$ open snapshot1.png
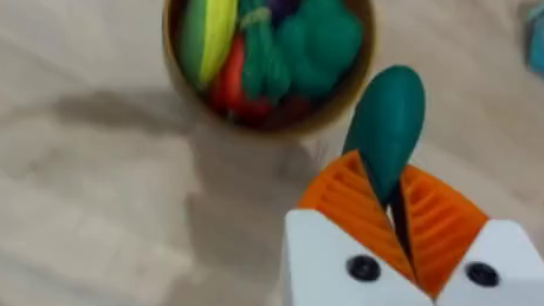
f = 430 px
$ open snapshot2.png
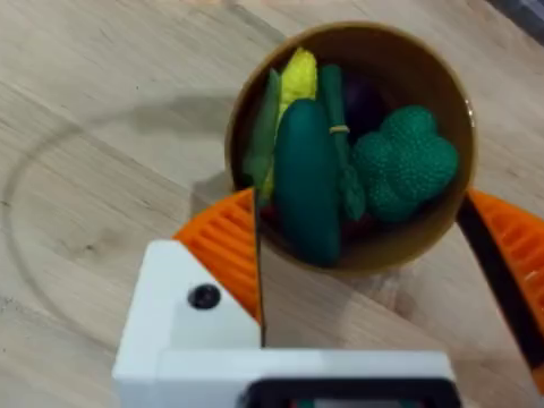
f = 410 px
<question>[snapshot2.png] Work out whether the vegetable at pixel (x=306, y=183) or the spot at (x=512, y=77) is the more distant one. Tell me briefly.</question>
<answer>The spot at (x=512, y=77).</answer>
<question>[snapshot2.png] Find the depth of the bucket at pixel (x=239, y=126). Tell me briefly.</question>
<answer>The depth is 24.4 cm.</answer>
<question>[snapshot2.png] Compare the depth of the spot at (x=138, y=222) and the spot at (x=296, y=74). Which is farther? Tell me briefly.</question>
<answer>The spot at (x=138, y=222).</answer>
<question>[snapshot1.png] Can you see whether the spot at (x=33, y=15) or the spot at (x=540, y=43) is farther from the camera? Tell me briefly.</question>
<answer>That's the spot at (x=540, y=43).</answer>
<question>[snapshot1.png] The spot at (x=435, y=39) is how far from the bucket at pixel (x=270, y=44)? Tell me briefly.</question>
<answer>Best guess: 20.8 cm.</answer>
